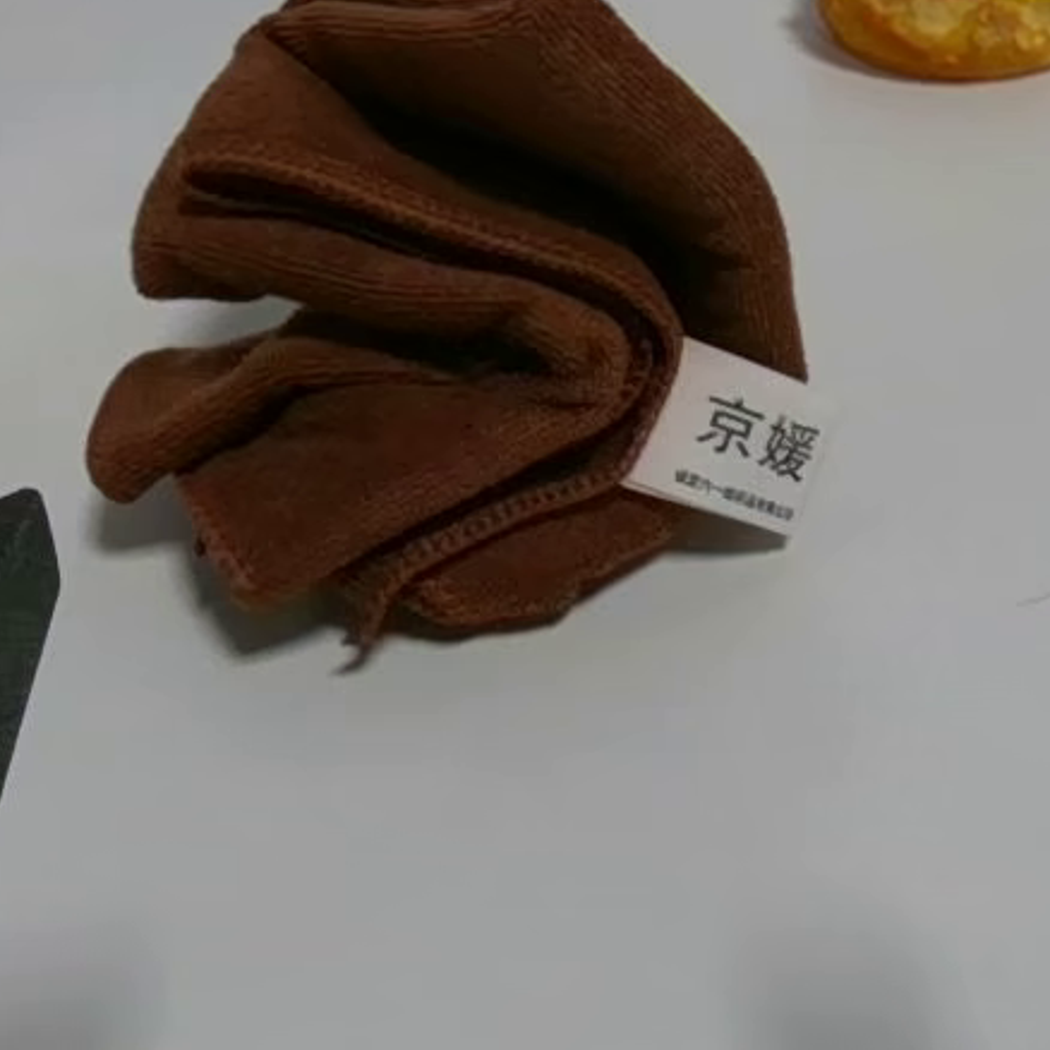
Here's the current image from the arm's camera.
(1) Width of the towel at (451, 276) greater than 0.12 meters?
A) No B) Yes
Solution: A) No
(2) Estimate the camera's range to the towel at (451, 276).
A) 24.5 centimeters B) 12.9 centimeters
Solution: A) 24.5 centimeters
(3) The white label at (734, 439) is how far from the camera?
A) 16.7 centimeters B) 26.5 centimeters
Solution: B) 26.5 centimeters
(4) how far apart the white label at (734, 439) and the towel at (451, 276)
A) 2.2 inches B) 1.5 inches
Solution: A) 2.2 inches
